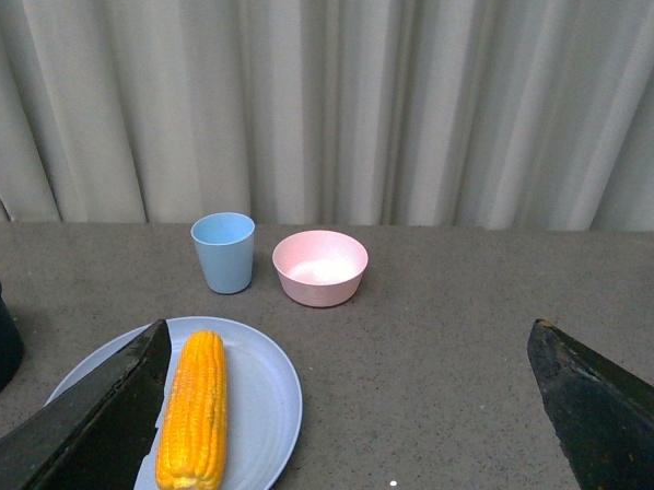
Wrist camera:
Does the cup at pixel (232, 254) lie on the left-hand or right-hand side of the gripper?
left

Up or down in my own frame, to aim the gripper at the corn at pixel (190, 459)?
down

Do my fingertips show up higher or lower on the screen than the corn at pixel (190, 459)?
higher

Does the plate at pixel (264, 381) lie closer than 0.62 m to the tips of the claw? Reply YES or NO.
YES

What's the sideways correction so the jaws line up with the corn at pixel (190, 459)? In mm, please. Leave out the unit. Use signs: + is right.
-90

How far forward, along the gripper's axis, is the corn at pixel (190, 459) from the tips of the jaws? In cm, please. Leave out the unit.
11.1

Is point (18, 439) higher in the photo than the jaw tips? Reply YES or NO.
NO

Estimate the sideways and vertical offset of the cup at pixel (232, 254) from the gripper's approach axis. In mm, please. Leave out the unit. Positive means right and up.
-95, -211

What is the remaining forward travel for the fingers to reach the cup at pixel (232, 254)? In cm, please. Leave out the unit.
35.8

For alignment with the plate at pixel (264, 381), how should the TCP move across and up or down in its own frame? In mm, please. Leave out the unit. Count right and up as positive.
-48, -267

